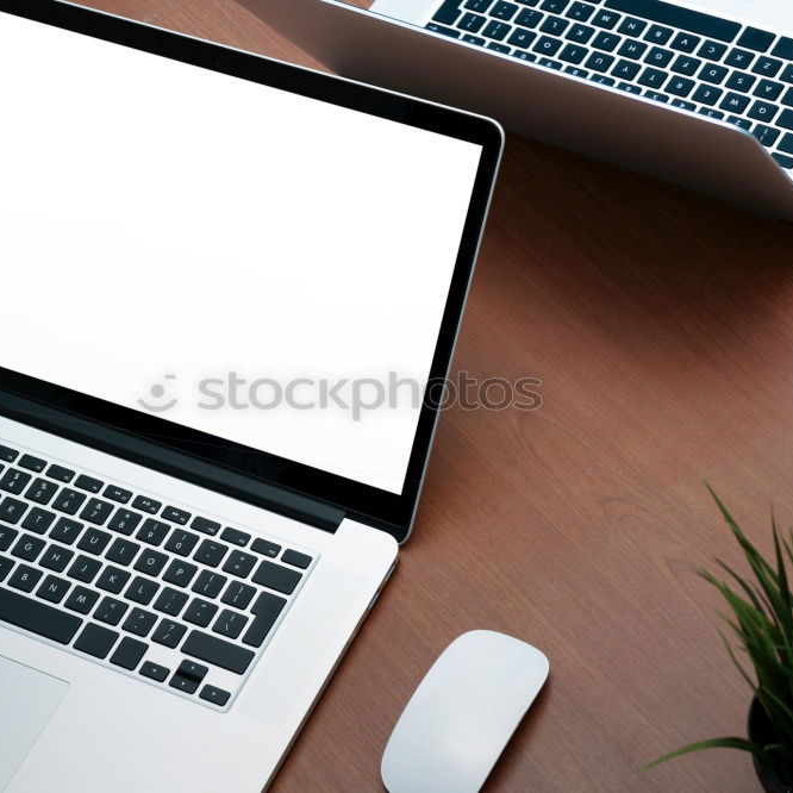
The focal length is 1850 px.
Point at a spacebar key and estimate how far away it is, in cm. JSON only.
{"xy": [7, 606], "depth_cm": 110.7}
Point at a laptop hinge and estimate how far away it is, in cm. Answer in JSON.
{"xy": [141, 450], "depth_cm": 116.8}
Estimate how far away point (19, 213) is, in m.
1.187
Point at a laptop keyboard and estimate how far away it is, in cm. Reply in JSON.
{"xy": [69, 557], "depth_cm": 111.9}
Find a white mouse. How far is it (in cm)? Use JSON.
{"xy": [463, 715], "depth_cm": 104.0}
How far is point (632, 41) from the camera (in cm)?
127.1
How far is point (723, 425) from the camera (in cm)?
115.0
